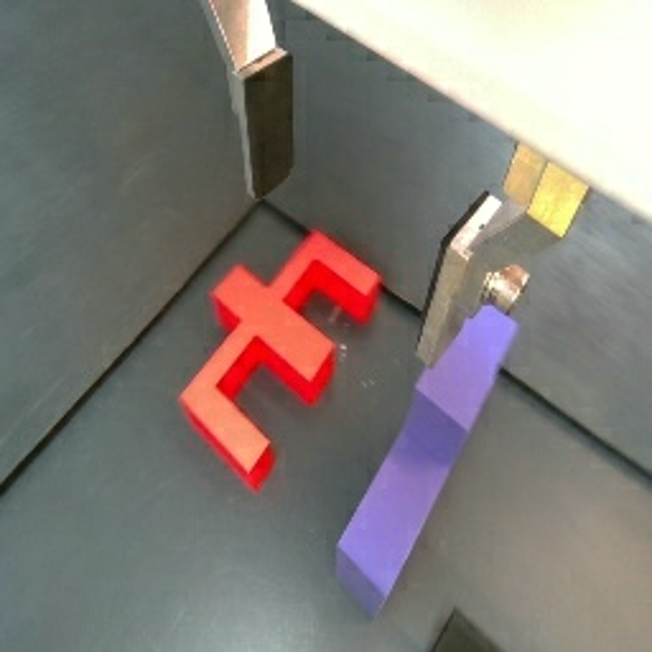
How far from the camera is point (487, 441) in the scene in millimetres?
295

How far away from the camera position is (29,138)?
281 millimetres

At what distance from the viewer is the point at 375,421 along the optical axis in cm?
30.4

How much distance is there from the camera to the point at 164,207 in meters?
0.341

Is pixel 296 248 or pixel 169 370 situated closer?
pixel 169 370

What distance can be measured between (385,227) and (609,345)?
179 mm

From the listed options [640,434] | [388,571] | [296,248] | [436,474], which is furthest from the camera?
[296,248]

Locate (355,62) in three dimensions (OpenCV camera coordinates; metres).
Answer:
(0.033, -0.177, 0.351)

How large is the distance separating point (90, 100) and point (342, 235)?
0.714 feet

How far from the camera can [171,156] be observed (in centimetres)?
34.4

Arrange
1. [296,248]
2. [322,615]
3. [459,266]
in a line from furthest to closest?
[296,248]
[322,615]
[459,266]

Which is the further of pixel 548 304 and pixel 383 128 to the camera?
pixel 383 128

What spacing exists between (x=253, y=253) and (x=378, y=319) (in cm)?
12.7

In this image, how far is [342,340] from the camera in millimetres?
336

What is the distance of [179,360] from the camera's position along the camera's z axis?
1.074 ft

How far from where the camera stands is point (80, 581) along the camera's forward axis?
10.00 inches

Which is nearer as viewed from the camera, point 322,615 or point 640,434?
point 322,615

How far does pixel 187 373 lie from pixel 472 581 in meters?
0.236

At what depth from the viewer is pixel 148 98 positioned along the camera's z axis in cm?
33.1

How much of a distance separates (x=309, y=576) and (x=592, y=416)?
0.723 ft

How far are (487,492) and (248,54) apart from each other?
25.5cm

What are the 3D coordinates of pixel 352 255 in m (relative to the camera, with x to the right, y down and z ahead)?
(0.031, -0.049, 0.361)

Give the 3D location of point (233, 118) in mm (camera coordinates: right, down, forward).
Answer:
(-82, -151, 381)
